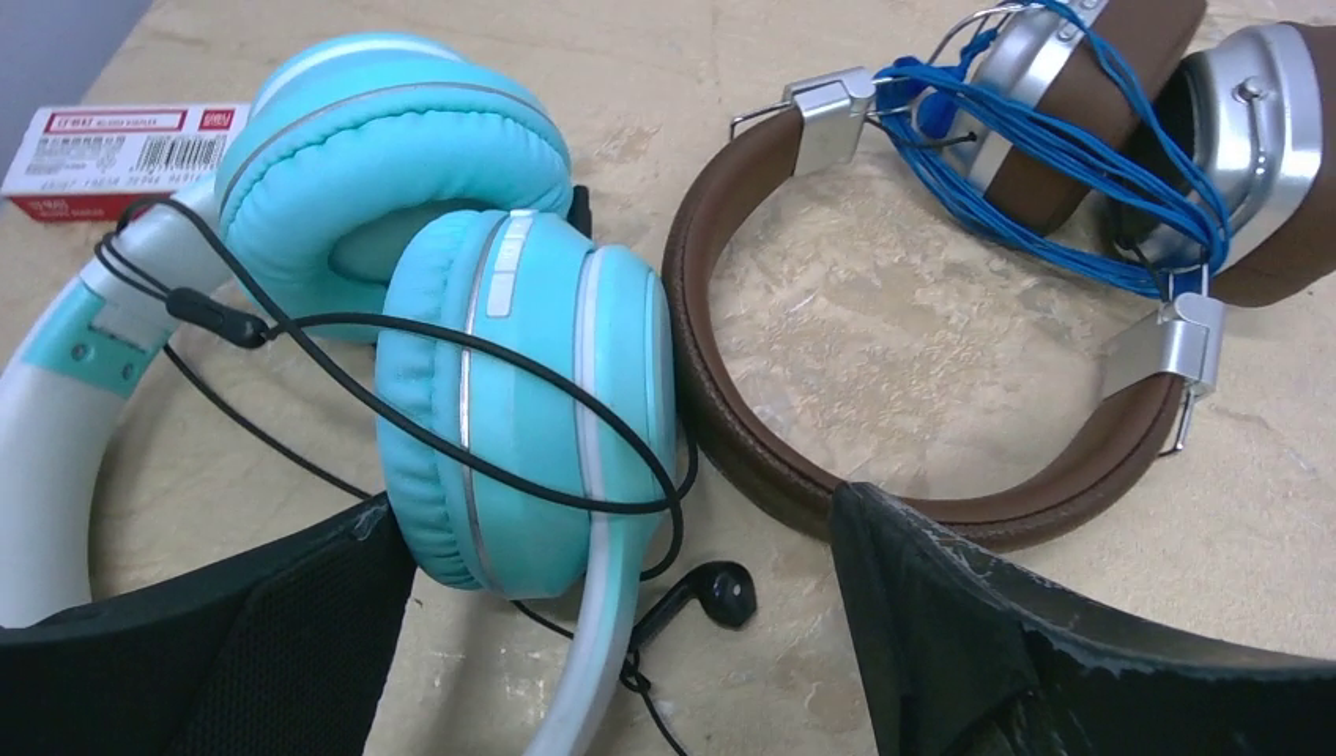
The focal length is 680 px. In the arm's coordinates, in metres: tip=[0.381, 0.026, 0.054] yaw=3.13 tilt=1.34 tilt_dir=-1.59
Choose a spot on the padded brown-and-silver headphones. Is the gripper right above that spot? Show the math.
Padded brown-and-silver headphones: pixel (1245, 95)
Going straight down, the gripper lands at: (642, 498)
Error right in the picture ≈ 0.162 m
Error up in the picture ≈ 0.107 m
Picture right, in the arm's axes = (cos(yaw), sin(yaw)) = (cos(3.13), sin(3.13)) = (-1.000, 0.012)
Picture up, in the arm's axes = (-sin(yaw), cos(yaw)) = (-0.012, -1.000)
Move = error right * picture right + error up * picture up = 0.162 * (-1.000, 0.012) + 0.107 * (-0.012, -1.000) = (-0.163, -0.105) m
Target = tip + move = (0.381, 0.026) + (-0.163, -0.105) = (0.218, -0.079) m
Length of the move = sqrt((-0.163)^2 + (-0.105)^2) = 0.194 m
Lined up (within 0.02 m)? 0.194 >= 0.02, so no
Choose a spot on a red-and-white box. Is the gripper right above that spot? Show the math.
Red-and-white box: pixel (104, 156)
Going straight down, the gripper lands at: (642, 498)
Error right in the picture ≈ -0.177 m
Error up in the picture ≈ 0.119 m
Picture right, in the arm's axes = (cos(yaw), sin(yaw)) = (cos(3.13), sin(3.13)) = (-1.000, 0.012)
Picture up, in the arm's axes = (-sin(yaw), cos(yaw)) = (-0.012, -1.000)
Move = error right * picture right + error up * picture up = -0.177 * (-1.000, 0.012) + 0.119 * (-0.012, -1.000) = (0.176, -0.121) m
Target = tip + move = (0.381, 0.026) + (0.176, -0.121) = (0.557, -0.095) m
Length of the move = sqrt(0.176^2 + (-0.121)^2) = 0.214 m
Lined up (within 0.02 m)? 0.214 >= 0.02, so no
